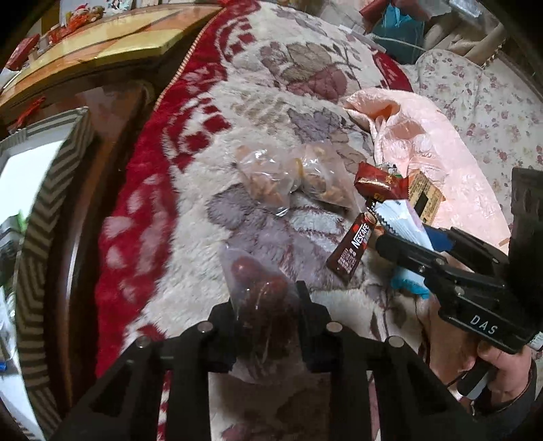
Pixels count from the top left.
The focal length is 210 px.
Query: Does the camera see point column 154, row 118 from a shorter distance than point column 297, row 177?
Result: Nope.
Query: Does the camera see point column 267, row 58 from a shorter distance than point column 139, row 96?
Result: Nope.
Query: Does the camera see point column 400, row 98 from a shorter distance than point column 142, row 293?
Result: Nope.
Query: How far off is point column 265, row 239 from whoever took this picture (m)? Just the number.
Result: 0.158
